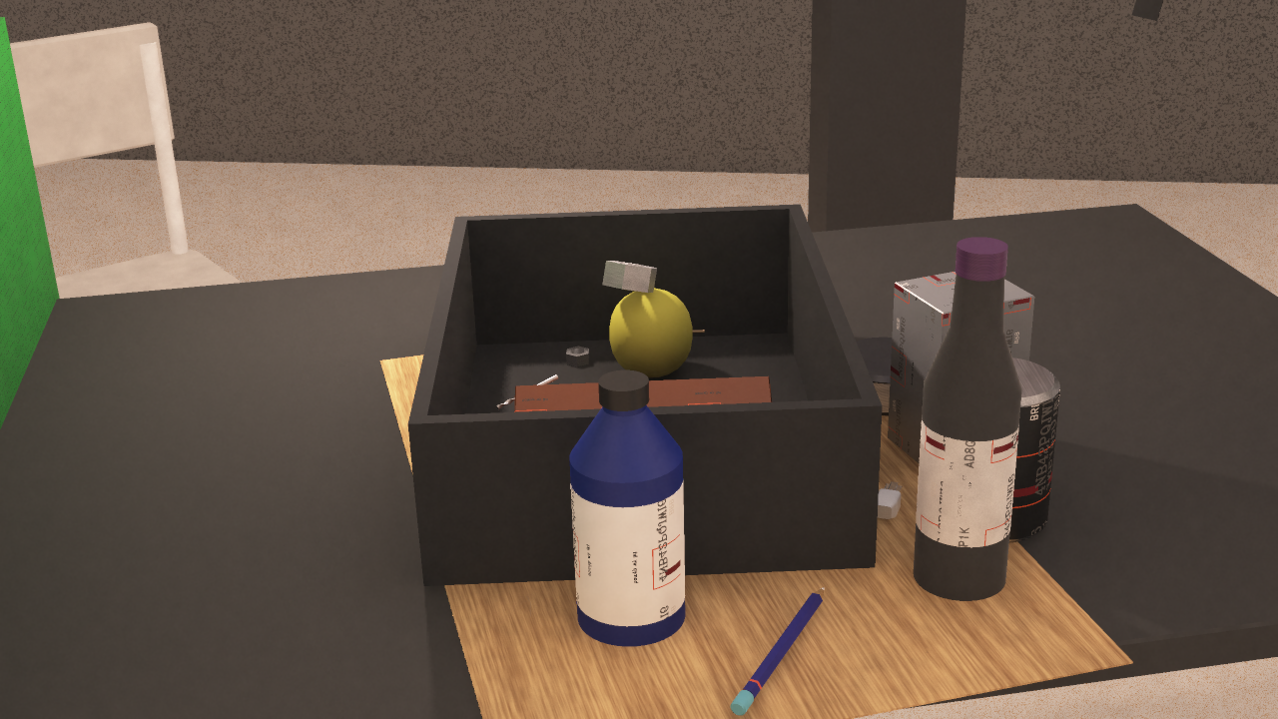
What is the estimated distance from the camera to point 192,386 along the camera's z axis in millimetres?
1318

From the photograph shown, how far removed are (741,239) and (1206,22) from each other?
10.591ft

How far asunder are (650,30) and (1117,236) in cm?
291.8

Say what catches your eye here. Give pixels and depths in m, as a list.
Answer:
- bottle [968, 437]: 0.939 m

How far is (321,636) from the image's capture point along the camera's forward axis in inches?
38.25

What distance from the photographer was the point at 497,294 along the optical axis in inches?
53.28

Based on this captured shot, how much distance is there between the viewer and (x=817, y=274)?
118.7 cm

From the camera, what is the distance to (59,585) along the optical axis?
1034 mm

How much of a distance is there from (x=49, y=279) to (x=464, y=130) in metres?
3.142

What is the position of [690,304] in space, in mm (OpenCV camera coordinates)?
(46, -49, 1363)

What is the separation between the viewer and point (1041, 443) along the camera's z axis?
1.021m

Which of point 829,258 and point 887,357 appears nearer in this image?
point 887,357

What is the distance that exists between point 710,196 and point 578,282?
2.990 meters

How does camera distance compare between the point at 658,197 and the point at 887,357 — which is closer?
the point at 887,357

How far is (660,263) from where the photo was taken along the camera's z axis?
4.418 feet

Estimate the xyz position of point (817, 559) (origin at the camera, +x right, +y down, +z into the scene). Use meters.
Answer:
(0.118, 0.133, 1.021)

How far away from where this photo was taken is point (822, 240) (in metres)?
1.608

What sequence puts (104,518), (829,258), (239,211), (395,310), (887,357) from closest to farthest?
(104,518) → (887,357) → (395,310) → (829,258) → (239,211)
